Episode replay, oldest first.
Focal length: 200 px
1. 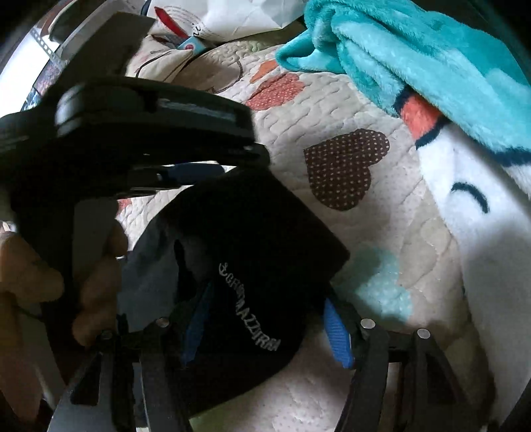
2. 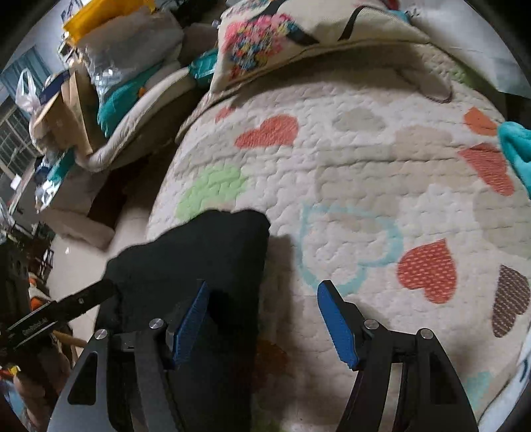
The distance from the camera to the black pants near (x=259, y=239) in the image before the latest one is 12.4 cm.
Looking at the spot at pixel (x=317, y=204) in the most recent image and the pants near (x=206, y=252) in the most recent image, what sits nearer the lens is the pants near (x=206, y=252) in the most recent image.
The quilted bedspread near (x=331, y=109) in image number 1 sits 16.8 cm from the camera.
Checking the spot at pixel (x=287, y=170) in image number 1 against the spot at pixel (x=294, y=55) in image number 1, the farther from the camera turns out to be the spot at pixel (x=294, y=55) in image number 1.
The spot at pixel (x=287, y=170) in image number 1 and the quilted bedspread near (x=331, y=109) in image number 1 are 8.3 cm apart.
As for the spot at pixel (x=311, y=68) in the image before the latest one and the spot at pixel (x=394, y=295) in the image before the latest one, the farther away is the spot at pixel (x=311, y=68) in the image before the latest one.
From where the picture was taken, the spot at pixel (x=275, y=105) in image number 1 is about 21.1 cm away.
